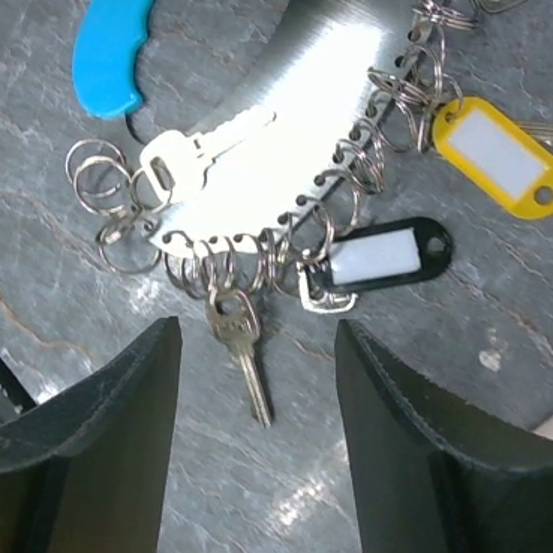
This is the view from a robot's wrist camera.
Operator: From the viewpoint of someone looking back toward the camera, is the yellow tag near (x=475, y=137) left of the key near (x=236, y=327)?
A) no
B) yes
Robot: B
Operator: Suppose a gust pushed the key near (x=236, y=327) leftward in the camera's view. Would that bring it nearer to the yellow tag near (x=475, y=137) side to side?
A) no
B) yes
Robot: A
Operator: If a waterline drawn on the image rose steadily from its bottom edge, which of the yellow tag near (x=475, y=137) or the key near (x=236, y=327) would it reach last?
A) the yellow tag
B) the key
Robot: A
Operator: Reading the photo row by row from the top, which of the key near (x=236, y=327) or the yellow tag near (x=475, y=137) would you reach first?
A) the yellow tag
B) the key
Robot: A
